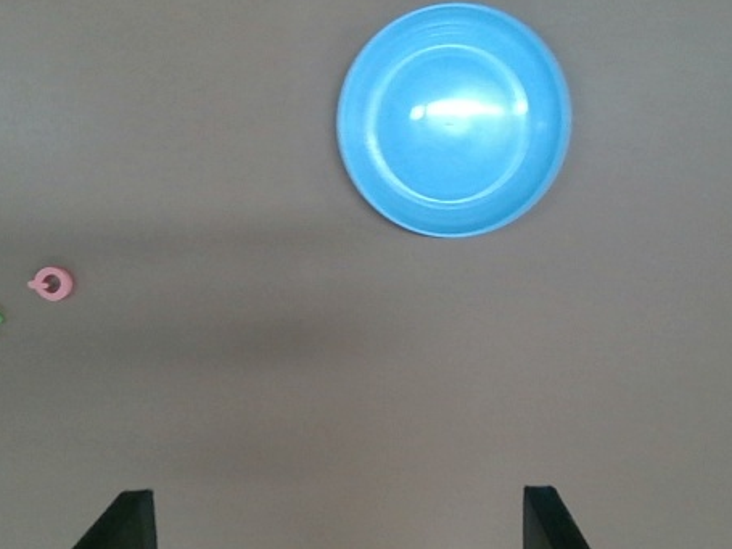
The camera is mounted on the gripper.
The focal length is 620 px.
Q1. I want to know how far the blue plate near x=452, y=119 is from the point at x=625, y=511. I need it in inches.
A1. 16.8 inches

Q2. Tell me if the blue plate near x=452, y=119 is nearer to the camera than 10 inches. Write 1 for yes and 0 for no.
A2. 0

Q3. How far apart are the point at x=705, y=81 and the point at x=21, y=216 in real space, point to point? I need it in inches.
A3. 25.1 inches

